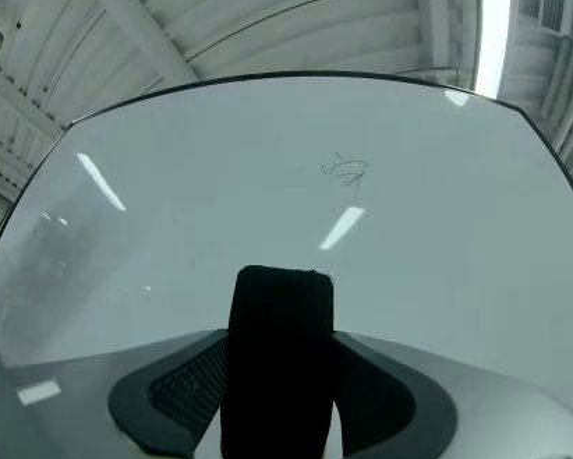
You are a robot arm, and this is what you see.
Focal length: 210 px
[request] what depth is pixel (180, 154) at
In inches, please. Leave out the unit.
[reply] 9.9
[request] What's the camera depth reading for pixel (158, 242)? In inches, please. Leave out the unit.
[reply] 7.5
[request] Which object lies further away from the lens, pixel (225, 385) or pixel (156, 196)?
[reply] pixel (156, 196)
[request] Is pixel (134, 342) more in the foreground than pixel (158, 116)?
[reply] Yes
[request] Roughly how far is pixel (134, 342) from pixel (180, 154) in the actual scene? In inches, please. Leave out the unit.
[reply] 8.8
[request] Depth estimate for pixel (435, 324), please. In inches, please. Leave out the unit.
[reply] 5.2
[request] how far away is pixel (158, 242) from pixel (156, 196)
In inches, please. Leave out the unit.
[reply] 2.5
[request] I'd like to know the distance between pixel (435, 324) and pixel (158, 116). In inches, please. Leave out the unit.
[reply] 18.7
